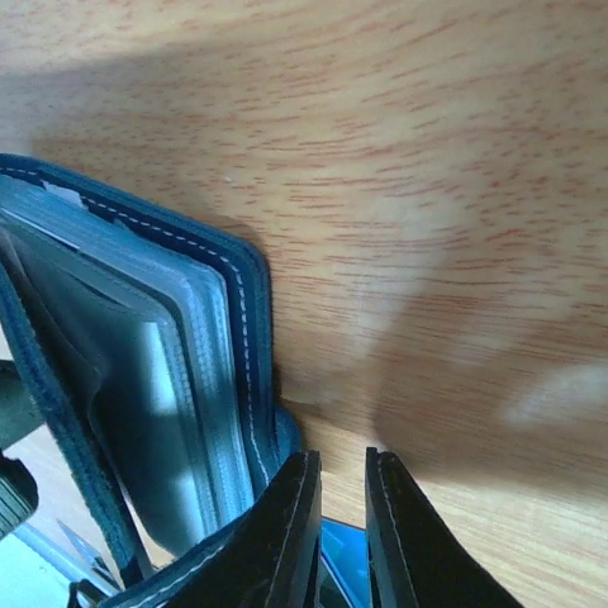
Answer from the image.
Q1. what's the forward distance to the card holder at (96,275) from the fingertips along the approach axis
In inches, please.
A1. 0.3 inches.

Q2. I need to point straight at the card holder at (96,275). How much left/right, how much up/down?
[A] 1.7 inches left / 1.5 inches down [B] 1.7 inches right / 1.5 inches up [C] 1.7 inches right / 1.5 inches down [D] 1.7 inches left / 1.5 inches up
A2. D

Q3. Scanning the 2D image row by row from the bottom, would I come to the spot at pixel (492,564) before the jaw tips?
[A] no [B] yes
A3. B

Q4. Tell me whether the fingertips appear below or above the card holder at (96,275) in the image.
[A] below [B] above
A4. A

